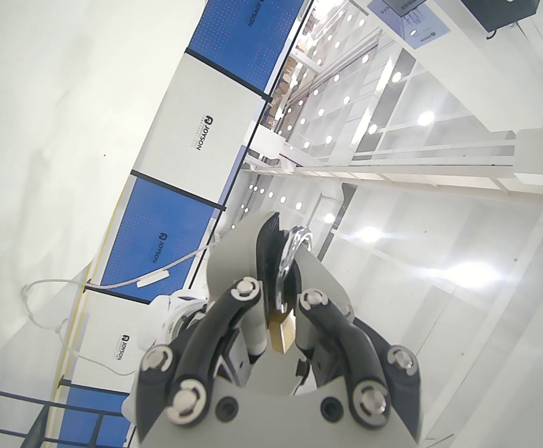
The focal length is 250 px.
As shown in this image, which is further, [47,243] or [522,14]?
[522,14]

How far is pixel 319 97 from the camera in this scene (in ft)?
30.951

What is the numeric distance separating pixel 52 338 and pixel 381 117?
359.42 inches

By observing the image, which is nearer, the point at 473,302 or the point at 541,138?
the point at 541,138

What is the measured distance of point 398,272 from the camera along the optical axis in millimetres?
6956

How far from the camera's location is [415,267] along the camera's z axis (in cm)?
666.6

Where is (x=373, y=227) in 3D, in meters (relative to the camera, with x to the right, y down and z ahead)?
(3.315, 0.121, 7.818)

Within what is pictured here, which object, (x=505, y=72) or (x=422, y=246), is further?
(x=422, y=246)

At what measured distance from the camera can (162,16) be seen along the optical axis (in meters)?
0.334

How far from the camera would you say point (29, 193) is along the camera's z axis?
0.226m

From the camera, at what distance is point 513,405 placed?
13.522 ft

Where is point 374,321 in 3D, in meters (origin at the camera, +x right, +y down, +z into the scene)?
(3.120, 2.944, 7.126)

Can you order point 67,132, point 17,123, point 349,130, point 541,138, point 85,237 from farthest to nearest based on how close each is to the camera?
point 349,130, point 541,138, point 85,237, point 67,132, point 17,123

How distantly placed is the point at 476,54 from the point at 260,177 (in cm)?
815.0

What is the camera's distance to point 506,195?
525.5cm

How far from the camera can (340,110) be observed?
8832mm

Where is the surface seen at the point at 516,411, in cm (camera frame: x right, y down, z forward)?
(490.3, 373.6, 405.3)

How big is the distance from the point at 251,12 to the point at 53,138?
10.659 feet

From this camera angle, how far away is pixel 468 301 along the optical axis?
5585 millimetres

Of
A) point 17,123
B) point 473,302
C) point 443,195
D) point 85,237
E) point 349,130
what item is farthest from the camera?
point 349,130

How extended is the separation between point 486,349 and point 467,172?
411.8 cm

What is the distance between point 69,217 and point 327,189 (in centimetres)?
933.8

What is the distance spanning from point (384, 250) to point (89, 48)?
8.127 m
